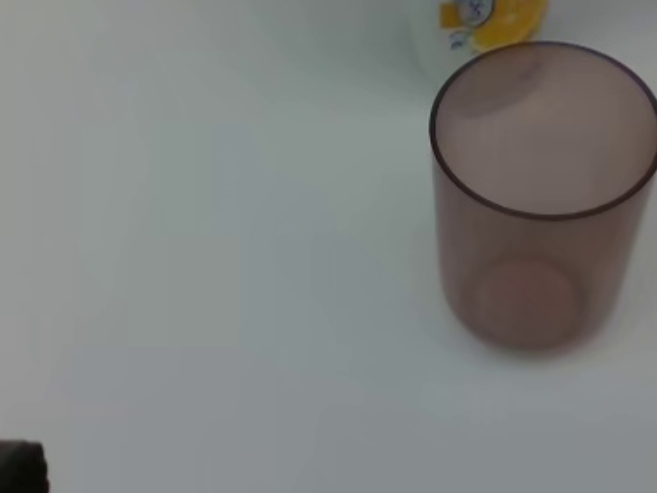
Does the mauve cup measure less than 1 in from side to side? Write 1 for yes and 0 for no.
0
How far is the mauve cup from where the picture was taken?
approximately 14.2 in
How long is the mauve cup in reality?
approximately 4.3 in
